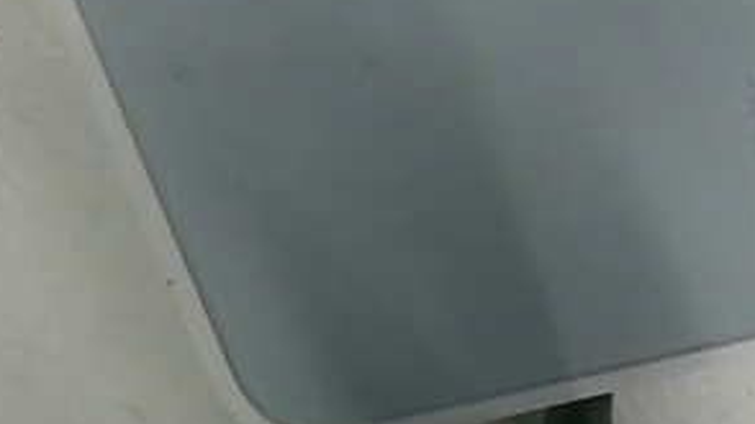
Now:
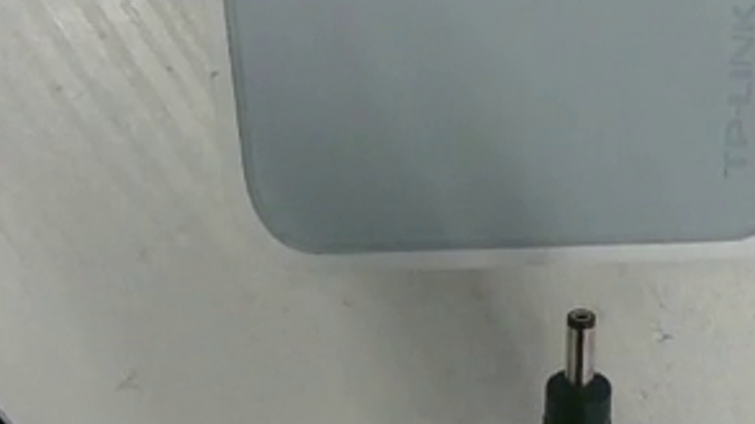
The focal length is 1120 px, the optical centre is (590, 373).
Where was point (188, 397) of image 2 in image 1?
out of view
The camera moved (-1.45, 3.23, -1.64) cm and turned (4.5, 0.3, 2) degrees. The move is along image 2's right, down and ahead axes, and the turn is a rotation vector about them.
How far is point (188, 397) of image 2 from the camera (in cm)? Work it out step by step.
In image 1: out of view, so can't triangulate
Depth by eye ≈ 15.8 cm
